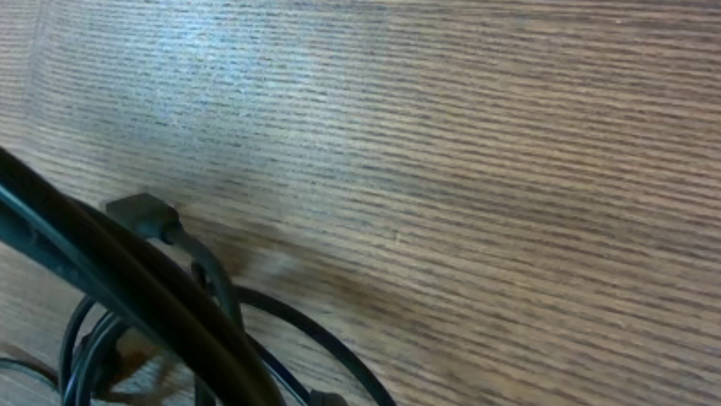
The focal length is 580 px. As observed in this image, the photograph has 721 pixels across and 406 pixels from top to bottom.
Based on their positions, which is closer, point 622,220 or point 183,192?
point 622,220

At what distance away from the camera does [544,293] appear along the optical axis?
0.145 metres

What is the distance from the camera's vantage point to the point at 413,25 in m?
0.160

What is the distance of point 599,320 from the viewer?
0.141m

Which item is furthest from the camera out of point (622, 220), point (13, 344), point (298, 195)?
point (13, 344)

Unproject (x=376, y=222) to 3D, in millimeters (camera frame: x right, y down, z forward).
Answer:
(4, 5, 160)

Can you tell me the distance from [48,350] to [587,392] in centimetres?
17.5

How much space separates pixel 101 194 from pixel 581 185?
15.1 centimetres

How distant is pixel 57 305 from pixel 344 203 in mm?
115

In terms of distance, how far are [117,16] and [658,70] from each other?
0.166 meters

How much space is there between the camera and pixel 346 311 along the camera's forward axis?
0.161 metres

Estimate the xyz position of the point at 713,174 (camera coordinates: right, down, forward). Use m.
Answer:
(0.078, -0.006, 0.136)

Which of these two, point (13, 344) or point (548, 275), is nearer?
point (548, 275)

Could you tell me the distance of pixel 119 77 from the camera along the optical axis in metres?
0.192

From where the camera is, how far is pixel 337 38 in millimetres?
167

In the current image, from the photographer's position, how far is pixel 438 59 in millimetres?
157

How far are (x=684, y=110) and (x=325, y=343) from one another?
0.105 m

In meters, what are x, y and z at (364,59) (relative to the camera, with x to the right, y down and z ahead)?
(0.001, -0.040, 0.164)

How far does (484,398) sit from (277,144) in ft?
0.295

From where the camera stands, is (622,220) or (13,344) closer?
(622,220)

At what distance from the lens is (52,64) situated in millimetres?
203

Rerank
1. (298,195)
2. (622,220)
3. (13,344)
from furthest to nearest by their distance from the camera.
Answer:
(13,344) > (298,195) > (622,220)

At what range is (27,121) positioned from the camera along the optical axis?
0.673 ft
